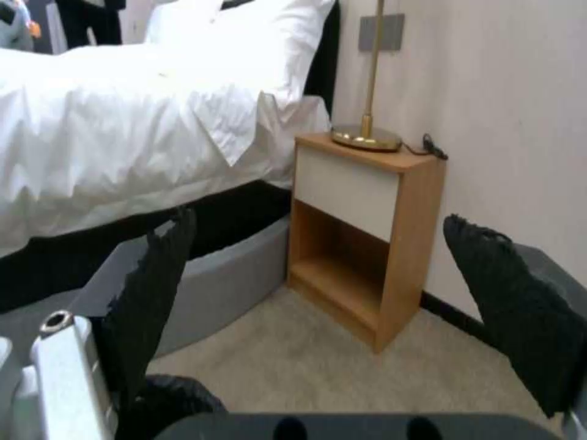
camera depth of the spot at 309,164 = 96.1 cm.
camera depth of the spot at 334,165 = 89.2 cm.
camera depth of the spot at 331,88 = 124.4 cm.
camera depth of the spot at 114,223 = 68.7 cm.
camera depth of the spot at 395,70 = 107.9 cm.
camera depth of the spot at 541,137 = 80.9 cm.
